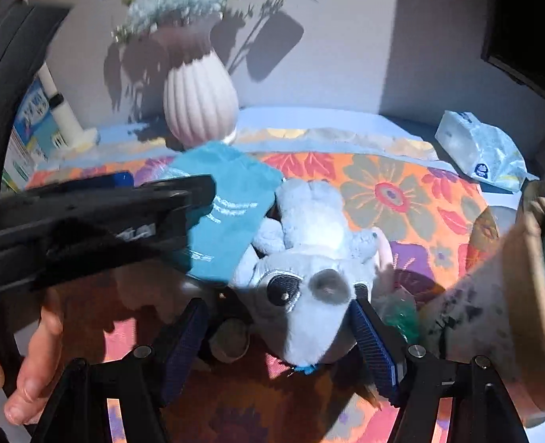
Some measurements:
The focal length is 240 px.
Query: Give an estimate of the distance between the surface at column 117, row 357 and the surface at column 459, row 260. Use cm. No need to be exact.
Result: 30 centimetres
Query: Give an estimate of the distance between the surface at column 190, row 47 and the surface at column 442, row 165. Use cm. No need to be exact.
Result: 32 centimetres
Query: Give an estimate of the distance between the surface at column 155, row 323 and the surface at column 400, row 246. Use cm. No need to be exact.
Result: 21 centimetres
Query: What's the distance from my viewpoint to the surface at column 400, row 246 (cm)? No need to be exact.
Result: 18 centimetres
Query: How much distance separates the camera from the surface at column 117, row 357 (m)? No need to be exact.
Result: 0.14 metres
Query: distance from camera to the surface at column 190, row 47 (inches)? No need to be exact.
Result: 8 inches
